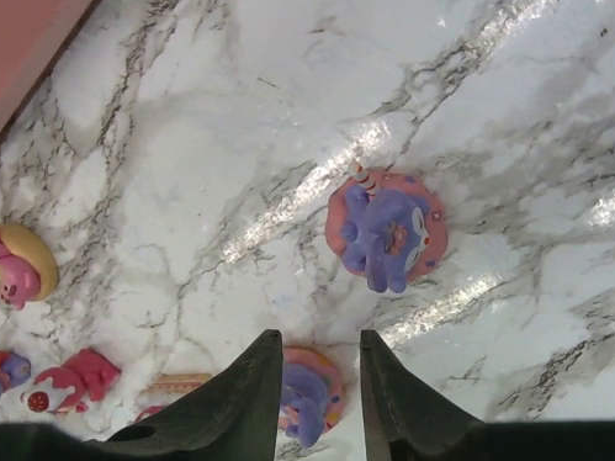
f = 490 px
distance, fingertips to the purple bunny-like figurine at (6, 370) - 36.3 centimetres
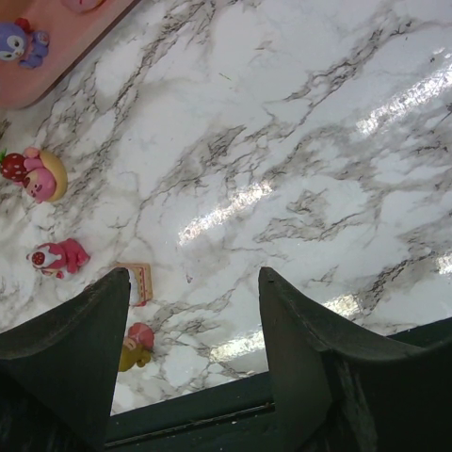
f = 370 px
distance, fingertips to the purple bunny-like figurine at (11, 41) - 32.1 centimetres
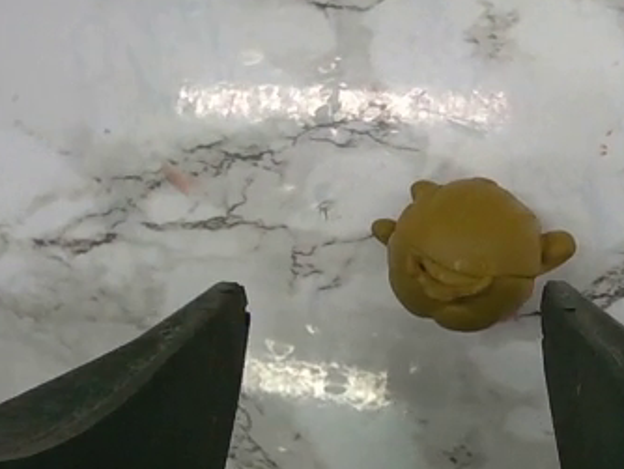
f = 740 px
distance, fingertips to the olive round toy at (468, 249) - 2.1 centimetres
